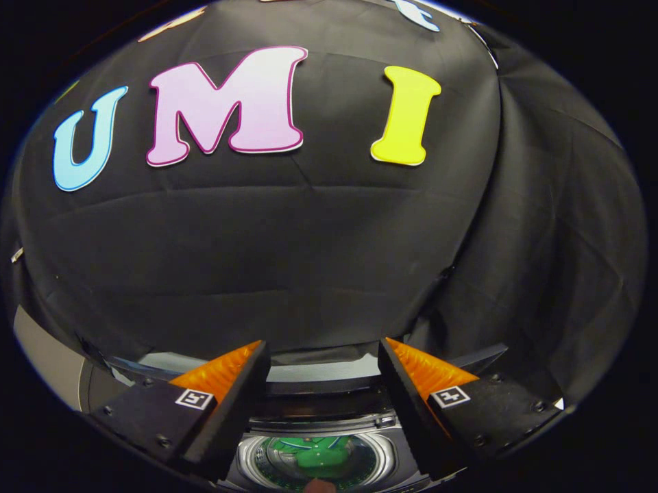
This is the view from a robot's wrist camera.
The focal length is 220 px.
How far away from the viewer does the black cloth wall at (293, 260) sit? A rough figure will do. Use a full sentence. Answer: In camera coordinates, the black cloth wall at (293, 260) has a depth of 56 centimeters.
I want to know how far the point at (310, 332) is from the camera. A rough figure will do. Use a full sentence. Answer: The z-distance from the camera to the point at (310, 332) is 74 centimeters.
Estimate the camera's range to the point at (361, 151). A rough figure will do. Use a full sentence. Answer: Measured from the camera, the point at (361, 151) is 45 centimeters away.
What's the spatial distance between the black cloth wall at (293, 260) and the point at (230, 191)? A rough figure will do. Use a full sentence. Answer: The vector from the black cloth wall at (293, 260) to the point at (230, 191) has a length of 25 centimeters.
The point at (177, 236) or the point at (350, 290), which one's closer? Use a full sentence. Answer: Between the point at (350, 290) and the point at (177, 236), the lens is nearest to the point at (177, 236).
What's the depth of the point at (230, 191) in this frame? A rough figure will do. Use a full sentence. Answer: From the lens, the point at (230, 191) is about 44 centimeters away.
